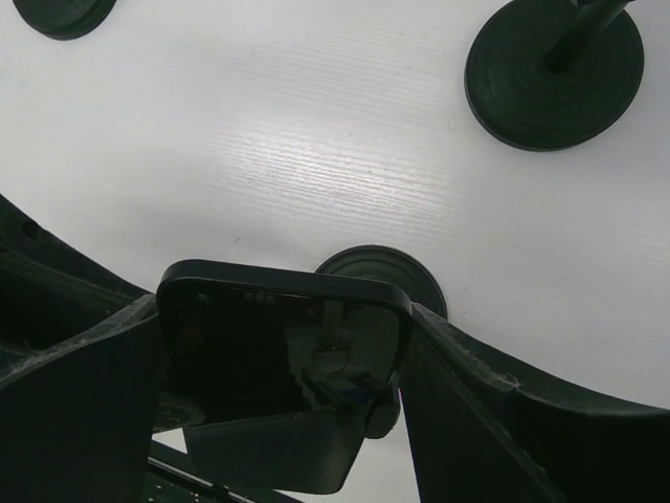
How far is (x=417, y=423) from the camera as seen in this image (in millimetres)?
122

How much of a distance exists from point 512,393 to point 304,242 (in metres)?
0.298

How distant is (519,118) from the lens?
32.9cm

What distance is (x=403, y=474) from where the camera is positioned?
361 mm

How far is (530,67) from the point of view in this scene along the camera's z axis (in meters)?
0.324

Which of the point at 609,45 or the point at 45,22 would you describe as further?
the point at 45,22

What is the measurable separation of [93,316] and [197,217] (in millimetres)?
239

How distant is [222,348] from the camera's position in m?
0.130

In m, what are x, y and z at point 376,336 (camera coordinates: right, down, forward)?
(0.011, 0.024, 0.127)

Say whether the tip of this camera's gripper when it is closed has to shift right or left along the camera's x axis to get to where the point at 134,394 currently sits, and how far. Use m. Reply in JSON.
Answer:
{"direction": "left", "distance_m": 0.031}

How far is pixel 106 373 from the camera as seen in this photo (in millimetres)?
89

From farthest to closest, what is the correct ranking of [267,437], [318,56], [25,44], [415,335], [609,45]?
[25,44], [318,56], [609,45], [267,437], [415,335]

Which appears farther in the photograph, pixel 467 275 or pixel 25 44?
pixel 25 44

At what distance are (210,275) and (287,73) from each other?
0.952 feet

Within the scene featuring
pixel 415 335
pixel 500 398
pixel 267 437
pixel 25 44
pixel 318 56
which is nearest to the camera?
pixel 500 398

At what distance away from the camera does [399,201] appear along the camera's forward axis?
1.167 ft

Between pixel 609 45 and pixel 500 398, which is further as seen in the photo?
pixel 609 45

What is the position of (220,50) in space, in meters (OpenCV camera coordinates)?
(-0.097, -0.170, 0.373)

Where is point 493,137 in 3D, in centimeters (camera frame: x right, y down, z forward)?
(11.6, -8.4, 34.5)

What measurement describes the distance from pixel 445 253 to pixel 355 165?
97mm

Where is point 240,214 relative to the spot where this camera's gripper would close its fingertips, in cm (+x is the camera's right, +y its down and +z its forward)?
(-6.2, -4.9, 22.5)

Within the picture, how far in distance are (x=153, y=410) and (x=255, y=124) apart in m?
0.291

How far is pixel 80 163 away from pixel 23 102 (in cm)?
8.9

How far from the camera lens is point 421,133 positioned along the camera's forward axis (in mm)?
352

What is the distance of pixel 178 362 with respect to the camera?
0.133m

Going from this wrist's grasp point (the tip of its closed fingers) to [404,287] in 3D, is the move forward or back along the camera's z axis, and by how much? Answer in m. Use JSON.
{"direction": "forward", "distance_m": 0.195}

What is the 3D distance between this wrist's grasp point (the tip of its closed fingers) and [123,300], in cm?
6.2
